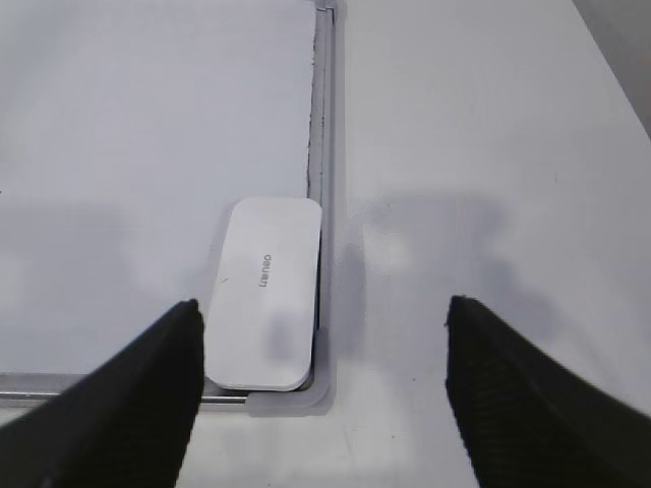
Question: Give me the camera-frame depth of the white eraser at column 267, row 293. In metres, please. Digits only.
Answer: 0.288

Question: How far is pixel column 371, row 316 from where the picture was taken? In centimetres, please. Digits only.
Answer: 32.9

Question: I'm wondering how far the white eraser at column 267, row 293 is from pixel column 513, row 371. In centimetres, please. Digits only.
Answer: 21.3

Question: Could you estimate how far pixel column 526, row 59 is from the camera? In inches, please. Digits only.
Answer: 19.1

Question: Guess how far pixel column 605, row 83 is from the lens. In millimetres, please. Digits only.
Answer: 465

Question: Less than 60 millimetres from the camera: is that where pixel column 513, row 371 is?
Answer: No

